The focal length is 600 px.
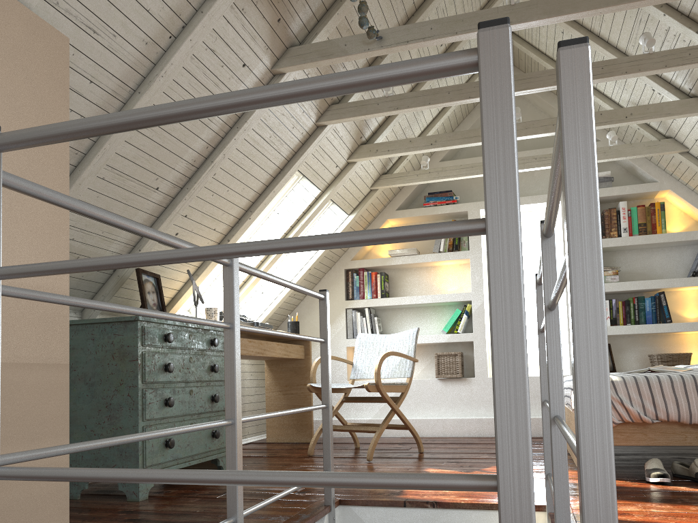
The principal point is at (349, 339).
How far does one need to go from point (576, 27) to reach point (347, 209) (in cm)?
184

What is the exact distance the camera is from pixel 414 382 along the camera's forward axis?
4.79 meters

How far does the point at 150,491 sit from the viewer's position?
2.67 m

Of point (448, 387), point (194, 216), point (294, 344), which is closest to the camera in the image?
point (194, 216)

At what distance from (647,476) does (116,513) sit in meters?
2.16

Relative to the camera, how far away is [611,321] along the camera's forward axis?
14.6 feet

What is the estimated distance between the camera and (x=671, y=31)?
3.00 m

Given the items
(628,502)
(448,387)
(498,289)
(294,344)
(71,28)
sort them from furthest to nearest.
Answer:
(448,387) > (294,344) > (628,502) > (71,28) > (498,289)

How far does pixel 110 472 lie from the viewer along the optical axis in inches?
27.1

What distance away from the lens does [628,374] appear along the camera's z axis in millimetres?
2822

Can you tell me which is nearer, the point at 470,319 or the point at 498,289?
the point at 498,289

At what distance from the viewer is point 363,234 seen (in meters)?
0.62

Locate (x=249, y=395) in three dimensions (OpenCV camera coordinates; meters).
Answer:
(-0.79, 0.45, 4.73)

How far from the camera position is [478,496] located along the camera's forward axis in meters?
2.34

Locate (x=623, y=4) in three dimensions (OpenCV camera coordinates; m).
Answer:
(1.05, -1.28, 2.29)

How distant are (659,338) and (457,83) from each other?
2399 millimetres

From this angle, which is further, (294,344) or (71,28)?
(294,344)

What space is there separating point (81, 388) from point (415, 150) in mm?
2387

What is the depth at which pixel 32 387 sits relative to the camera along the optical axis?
164 centimetres

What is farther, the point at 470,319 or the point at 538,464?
the point at 470,319

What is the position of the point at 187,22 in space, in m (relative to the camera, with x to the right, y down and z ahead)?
(-0.59, -1.16, 2.19)

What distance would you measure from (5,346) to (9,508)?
16.5 inches

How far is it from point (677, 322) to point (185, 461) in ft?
12.1
